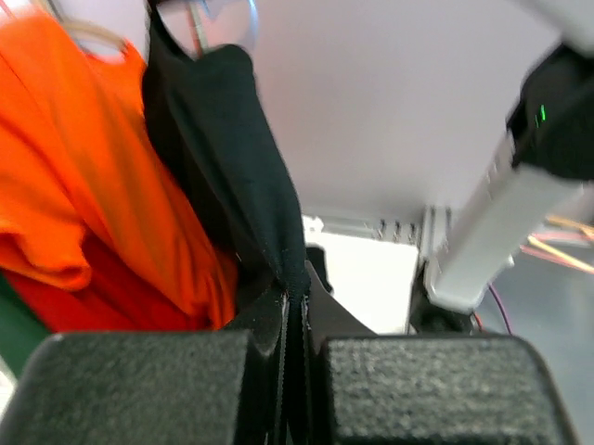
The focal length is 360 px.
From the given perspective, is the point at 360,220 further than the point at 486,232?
Yes

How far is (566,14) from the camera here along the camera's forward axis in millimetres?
207

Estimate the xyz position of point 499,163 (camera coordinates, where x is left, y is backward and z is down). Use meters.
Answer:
(-0.161, -0.291, -0.050)

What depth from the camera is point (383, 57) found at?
0.574 metres

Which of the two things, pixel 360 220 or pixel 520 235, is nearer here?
pixel 520 235

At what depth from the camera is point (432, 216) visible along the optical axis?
2.352 feet

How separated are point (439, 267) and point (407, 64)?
351mm

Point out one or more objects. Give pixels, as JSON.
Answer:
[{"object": "black cloth", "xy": [232, 167]}]

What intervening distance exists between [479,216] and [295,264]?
9.96 inches

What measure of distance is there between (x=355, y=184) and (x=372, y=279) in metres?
0.223

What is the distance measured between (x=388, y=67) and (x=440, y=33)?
87 millimetres

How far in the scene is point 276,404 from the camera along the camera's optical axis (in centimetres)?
6.0

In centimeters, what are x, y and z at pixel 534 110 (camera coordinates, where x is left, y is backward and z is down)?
(-16.1, -24.7, -7.9)

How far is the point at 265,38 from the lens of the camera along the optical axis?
0.615 m

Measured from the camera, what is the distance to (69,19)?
0.708m

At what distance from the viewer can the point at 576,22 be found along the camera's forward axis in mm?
208

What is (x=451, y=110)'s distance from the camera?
596mm

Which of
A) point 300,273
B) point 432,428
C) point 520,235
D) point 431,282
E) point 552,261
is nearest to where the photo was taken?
point 432,428
